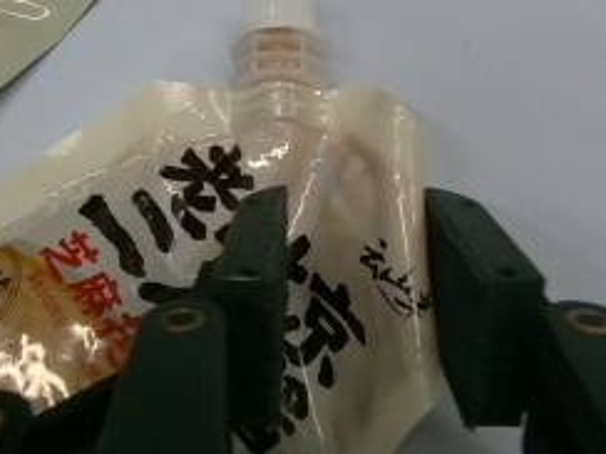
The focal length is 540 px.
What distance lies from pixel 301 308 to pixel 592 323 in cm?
4.0

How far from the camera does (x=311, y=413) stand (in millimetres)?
79

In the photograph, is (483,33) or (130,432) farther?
(483,33)

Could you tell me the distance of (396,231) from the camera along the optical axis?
0.089m

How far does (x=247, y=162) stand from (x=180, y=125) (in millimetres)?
18

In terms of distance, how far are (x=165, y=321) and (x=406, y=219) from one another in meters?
0.042

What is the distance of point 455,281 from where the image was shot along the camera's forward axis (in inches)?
3.10

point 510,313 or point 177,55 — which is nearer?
point 510,313

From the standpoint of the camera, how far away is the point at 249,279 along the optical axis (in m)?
0.070

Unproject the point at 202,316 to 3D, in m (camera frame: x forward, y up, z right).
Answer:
(0.068, -0.011, -0.012)

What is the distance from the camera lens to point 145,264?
0.088m

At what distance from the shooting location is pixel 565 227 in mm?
116

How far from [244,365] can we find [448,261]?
33mm

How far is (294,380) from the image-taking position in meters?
0.080

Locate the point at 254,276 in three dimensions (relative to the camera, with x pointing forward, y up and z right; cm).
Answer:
(7.1, -0.6, -0.6)

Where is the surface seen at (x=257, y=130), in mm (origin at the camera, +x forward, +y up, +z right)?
(96, 17, -8)

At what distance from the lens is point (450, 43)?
13.4cm

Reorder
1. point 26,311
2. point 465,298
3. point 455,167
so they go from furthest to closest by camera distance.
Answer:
point 455,167 > point 26,311 > point 465,298

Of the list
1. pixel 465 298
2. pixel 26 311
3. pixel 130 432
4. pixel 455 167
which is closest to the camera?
pixel 130 432

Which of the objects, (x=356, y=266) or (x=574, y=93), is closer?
(x=356, y=266)

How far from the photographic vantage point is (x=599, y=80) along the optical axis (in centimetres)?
13.0

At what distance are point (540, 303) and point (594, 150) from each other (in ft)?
0.228

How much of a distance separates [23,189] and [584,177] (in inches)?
4.82
